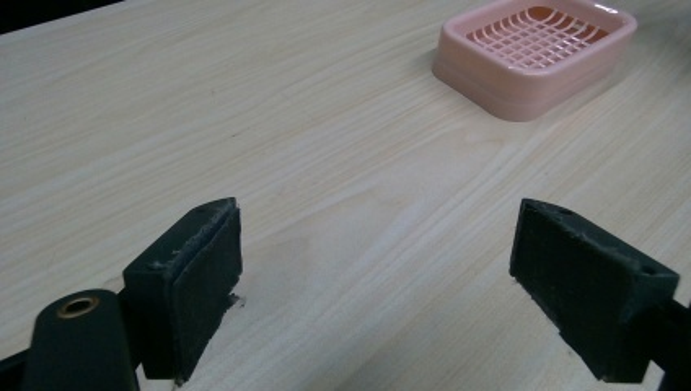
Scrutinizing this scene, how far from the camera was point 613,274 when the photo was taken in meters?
0.067

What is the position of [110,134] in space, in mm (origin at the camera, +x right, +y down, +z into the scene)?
(-153, -40, 228)

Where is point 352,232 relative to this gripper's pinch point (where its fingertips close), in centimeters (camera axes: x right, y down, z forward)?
(-0.6, 1.1, 6.6)

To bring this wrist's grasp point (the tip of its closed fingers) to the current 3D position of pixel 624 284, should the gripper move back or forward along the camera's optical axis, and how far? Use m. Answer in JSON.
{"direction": "back", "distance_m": 0.049}

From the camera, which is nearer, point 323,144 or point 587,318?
point 587,318

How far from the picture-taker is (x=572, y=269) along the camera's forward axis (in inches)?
3.04

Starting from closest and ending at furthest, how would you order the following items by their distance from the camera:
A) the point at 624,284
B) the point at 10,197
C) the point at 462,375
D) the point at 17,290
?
the point at 624,284 < the point at 462,375 < the point at 17,290 < the point at 10,197

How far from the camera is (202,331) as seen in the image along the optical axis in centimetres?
7.7

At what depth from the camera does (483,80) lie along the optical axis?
22.7cm

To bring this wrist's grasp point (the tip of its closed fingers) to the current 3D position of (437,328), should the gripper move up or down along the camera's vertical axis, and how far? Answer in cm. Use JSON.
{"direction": "down", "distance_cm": 4.9}

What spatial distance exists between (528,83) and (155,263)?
219mm

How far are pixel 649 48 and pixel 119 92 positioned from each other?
40.7 centimetres

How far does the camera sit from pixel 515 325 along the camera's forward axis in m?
0.150

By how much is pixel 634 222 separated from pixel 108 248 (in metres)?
0.268

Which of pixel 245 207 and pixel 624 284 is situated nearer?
pixel 624 284

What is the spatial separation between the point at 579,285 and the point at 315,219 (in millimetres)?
128

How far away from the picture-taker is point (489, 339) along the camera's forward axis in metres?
0.147

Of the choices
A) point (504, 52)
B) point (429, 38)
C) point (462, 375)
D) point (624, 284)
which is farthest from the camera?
point (429, 38)

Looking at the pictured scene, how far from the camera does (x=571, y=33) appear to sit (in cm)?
26.8

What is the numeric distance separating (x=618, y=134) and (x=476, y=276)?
0.471 feet

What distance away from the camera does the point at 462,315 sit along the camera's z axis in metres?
0.153

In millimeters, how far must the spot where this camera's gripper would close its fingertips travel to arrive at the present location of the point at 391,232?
68

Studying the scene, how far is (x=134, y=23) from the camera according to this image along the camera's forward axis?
0.319m

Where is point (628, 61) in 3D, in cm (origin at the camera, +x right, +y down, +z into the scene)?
(21.5, -10.2, 26.7)

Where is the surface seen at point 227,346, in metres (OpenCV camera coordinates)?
(-0.050, 0.063, 0.148)

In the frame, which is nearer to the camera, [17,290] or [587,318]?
[587,318]

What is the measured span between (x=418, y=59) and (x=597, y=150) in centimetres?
13.9
